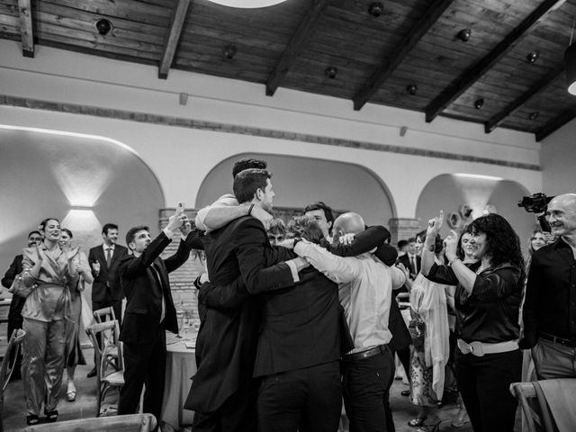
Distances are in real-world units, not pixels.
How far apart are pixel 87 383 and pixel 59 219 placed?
252 cm

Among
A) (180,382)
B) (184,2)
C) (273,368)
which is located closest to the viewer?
(273,368)

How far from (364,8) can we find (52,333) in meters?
5.46

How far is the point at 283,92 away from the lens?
23.7 ft

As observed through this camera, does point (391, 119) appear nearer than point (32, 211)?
No

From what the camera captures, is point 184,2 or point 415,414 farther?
point 184,2

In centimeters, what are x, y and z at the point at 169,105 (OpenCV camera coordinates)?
(-180, -168, 643)

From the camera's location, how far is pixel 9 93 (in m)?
5.53

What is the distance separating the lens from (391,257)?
2.18 meters

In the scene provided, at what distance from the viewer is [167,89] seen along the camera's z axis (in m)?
6.40

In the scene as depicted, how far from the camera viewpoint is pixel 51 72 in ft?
18.8

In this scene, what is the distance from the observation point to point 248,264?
165 cm

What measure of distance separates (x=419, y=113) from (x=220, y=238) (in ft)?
24.9

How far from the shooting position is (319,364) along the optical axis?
1642 millimetres

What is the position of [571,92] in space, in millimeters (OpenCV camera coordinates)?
(3348, -1459, 4977)

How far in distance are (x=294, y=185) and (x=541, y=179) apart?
618 centimetres

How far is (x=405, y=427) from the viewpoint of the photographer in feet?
10.7

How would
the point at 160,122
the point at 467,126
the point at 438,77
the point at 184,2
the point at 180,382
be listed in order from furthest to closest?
the point at 467,126 > the point at 438,77 > the point at 160,122 > the point at 184,2 > the point at 180,382

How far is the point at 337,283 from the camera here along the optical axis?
1816 millimetres

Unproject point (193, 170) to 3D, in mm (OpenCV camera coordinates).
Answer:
(-1467, -702, 6520)

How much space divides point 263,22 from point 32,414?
5207mm

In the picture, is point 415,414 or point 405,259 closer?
point 415,414

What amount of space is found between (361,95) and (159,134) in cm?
357
